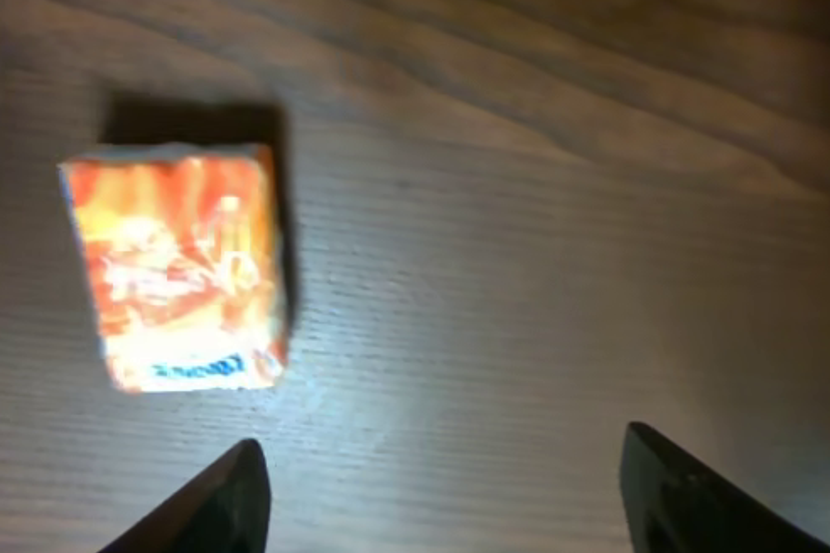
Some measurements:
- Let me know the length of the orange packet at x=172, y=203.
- 7.4cm
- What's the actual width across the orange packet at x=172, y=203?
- 5.2cm
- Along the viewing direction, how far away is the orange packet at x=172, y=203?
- 14.8cm
